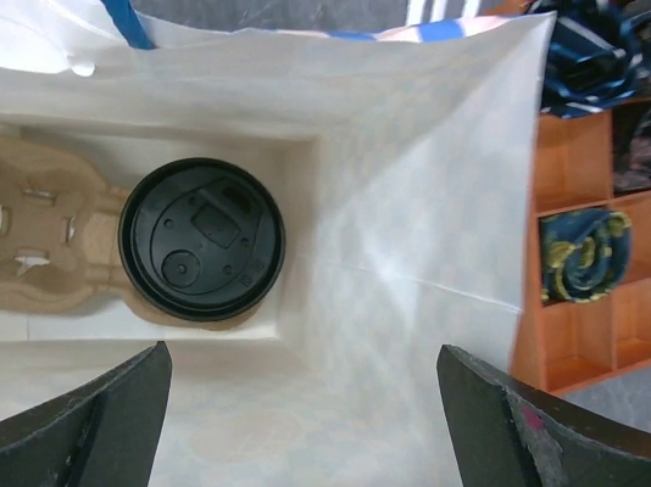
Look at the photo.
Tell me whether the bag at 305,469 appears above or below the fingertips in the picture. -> In the picture, the bag at 305,469 is below the fingertips.
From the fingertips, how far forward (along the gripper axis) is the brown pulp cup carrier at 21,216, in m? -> About 0.170 meters along the axis.
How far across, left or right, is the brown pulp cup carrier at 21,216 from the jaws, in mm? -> Should be 194 millimeters to the left.
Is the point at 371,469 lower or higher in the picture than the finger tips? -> In the picture, the point at 371,469 appears lower than the finger tips.
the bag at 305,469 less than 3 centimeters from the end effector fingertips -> No.
